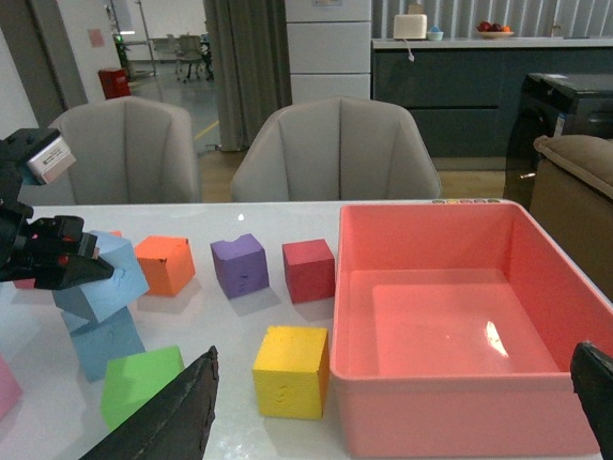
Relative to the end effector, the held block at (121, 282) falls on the left.
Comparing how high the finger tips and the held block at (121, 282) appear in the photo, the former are lower.
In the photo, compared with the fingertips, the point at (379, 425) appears lower.
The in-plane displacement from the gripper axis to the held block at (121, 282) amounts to 9.2 in left and 6.4 in down.
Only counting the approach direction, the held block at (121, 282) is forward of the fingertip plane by 11.2 in.
